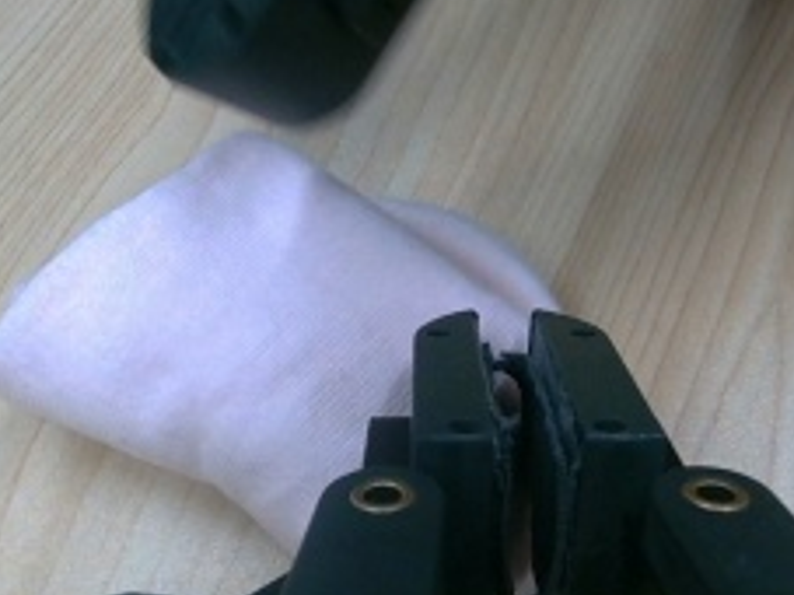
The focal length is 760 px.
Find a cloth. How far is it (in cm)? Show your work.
Position in the image: (208, 330)
Edge pixels: (188, 473), (341, 186)
Size in pixels = √((341 − 188)² + (473 − 186)²) = 325 px
Actual size ≈ 4.7 cm
Depth = focal length × actual size ÷ size in pixels = 760 × 4.7 ÷ 325 = 11.0 cm
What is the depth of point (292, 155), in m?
0.114
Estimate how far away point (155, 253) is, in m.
0.108
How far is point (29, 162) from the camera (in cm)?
16.5
